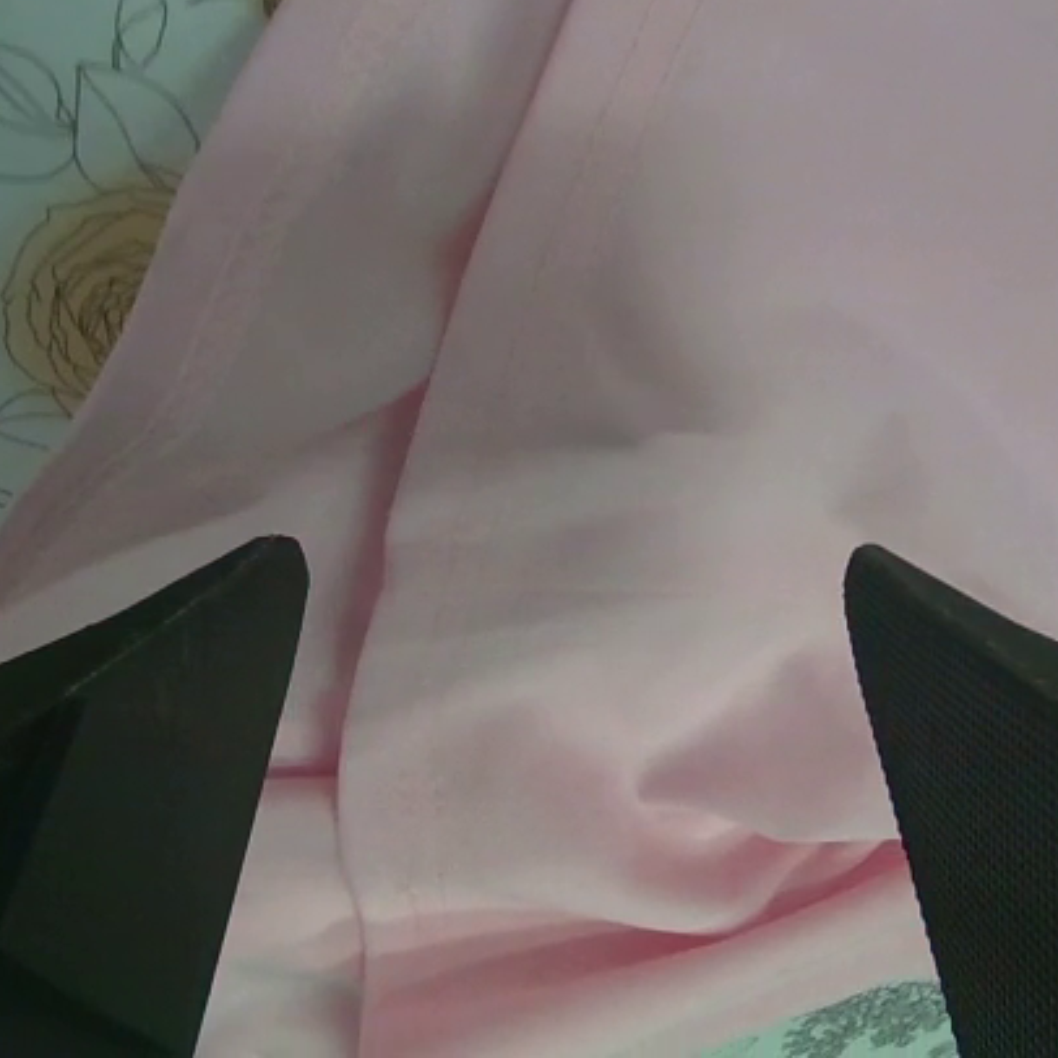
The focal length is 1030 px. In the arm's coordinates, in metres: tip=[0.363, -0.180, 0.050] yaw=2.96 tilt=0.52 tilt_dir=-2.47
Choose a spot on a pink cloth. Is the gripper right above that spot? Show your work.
Pink cloth: pixel (952, 212)
Spot straight below the gripper: (503, 463)
Error right in the image ≈ 0.083 m
Error up in the image ≈ 0.037 m
Image right, in the arm's axes = (cos(yaw), sin(yaw)) = (cos(2.96), sin(2.96)) = (-0.984, 0.181)
Image up, in the arm's axes = (-sin(yaw), cos(yaw)) = (-0.181, -0.984)
Move = error right · image right + error up · image up = 0.083 · (-0.984, 0.181) + 0.037 · (-0.181, -0.984) = (-0.088, -0.021) m
New position = tip + move = (0.363, -0.180) + (-0.088, -0.021) = (0.275, -0.201) m
Length of the move = √((-0.088)² + (-0.021)²) = 0.090 m
Lined up (within 0.02 m)? 0.090 ≥ 0.02, so no
